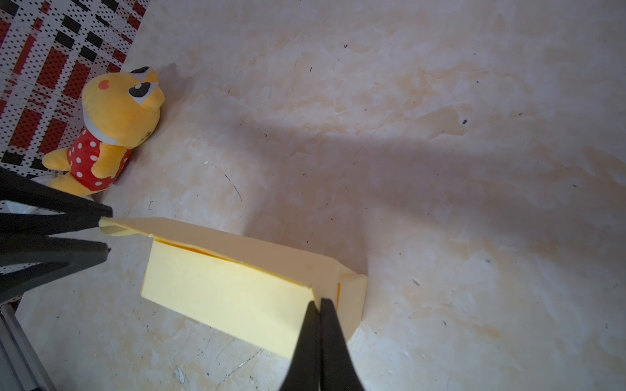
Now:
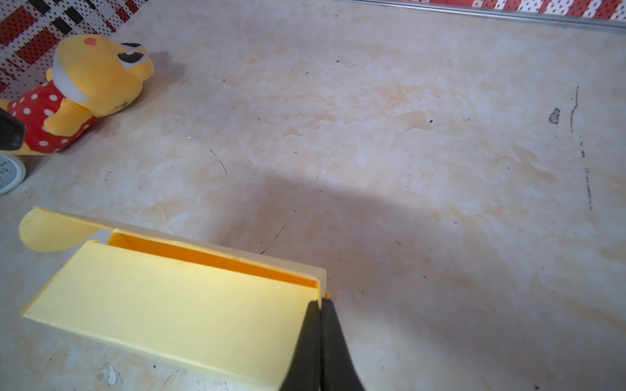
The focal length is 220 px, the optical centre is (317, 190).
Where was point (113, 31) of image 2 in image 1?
[131, 43]
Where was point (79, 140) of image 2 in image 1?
[124, 172]
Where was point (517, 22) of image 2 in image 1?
out of view
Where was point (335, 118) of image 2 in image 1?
[344, 127]
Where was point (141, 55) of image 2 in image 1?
[148, 84]
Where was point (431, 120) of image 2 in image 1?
[465, 120]
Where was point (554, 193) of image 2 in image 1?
out of view
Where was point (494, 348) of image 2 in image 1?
out of view
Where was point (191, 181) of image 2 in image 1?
[213, 209]
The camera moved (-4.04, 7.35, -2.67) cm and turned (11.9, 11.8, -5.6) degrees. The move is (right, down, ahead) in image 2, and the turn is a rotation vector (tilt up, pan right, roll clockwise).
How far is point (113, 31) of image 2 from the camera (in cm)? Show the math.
Match in image 1: (131, 43)
Lens distortion: small, but non-square pixels can throw off triangulation
Depth ≈ 49.0 cm
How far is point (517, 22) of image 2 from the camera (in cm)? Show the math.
Match in image 1: out of view, so can't triangulate
Depth ≈ 30.2 cm
